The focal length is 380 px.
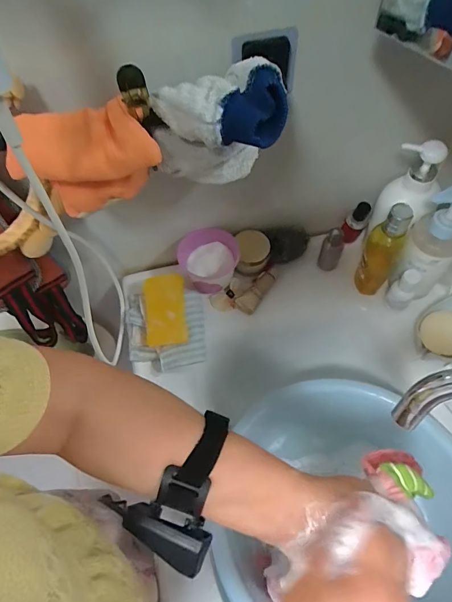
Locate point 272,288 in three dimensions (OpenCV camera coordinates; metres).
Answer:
(0.073, -0.020, 0.596)

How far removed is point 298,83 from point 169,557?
468 millimetres

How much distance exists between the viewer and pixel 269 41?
1.175 feet

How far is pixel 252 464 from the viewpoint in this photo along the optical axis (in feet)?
0.981

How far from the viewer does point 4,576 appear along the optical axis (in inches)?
7.36

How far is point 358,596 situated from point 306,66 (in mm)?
458

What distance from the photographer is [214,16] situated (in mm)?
369

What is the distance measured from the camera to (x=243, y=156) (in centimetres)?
39.2

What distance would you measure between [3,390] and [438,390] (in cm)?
31.8

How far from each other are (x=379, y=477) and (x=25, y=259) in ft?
1.489

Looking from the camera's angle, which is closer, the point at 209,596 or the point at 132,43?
the point at 132,43

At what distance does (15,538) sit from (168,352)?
13.16 inches

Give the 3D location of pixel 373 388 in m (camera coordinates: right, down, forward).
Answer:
(0.199, 0.118, 0.517)

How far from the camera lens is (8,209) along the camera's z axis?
16.24 inches

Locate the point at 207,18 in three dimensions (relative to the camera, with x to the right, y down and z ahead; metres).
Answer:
(-0.018, -0.272, 0.369)

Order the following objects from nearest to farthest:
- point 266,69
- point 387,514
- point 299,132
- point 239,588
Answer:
point 387,514 < point 266,69 < point 239,588 < point 299,132

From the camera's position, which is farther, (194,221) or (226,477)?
(194,221)

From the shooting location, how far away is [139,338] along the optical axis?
55.0 centimetres

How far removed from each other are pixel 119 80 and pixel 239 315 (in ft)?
1.153

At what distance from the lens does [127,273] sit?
61.4cm

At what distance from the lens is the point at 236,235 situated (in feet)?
1.907

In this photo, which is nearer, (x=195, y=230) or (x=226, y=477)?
(x=226, y=477)

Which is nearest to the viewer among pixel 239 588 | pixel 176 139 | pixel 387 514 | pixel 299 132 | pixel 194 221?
pixel 387 514
